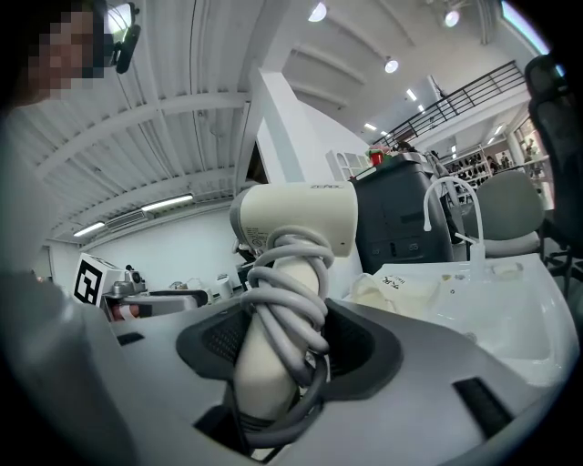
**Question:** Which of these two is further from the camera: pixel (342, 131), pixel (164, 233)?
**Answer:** pixel (164, 233)

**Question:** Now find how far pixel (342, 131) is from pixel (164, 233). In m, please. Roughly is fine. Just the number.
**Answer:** 5.5

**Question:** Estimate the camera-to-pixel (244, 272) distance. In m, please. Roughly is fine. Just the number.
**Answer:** 1.7

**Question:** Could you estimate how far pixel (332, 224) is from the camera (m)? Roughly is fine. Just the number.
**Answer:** 0.1

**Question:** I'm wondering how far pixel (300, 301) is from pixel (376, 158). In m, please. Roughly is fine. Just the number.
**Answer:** 0.8

